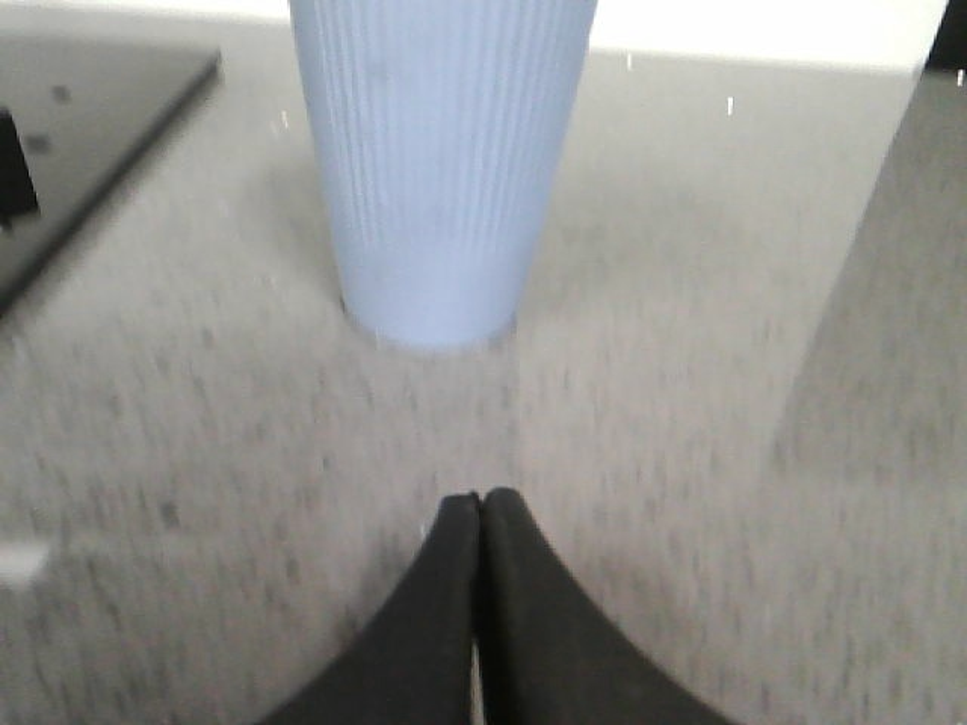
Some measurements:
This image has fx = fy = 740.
The pale blue ribbed paper-like cup seen at (440,159) is positioned to the gripper's left.
From the hand camera's perspective, the pale blue ribbed paper-like cup seen at (440,159) is offset from the gripper centerline by 2 inches up.
For the fingertips to be even with the pale blue ribbed paper-like cup seen at (440,159), the arm must advance 3 inches.
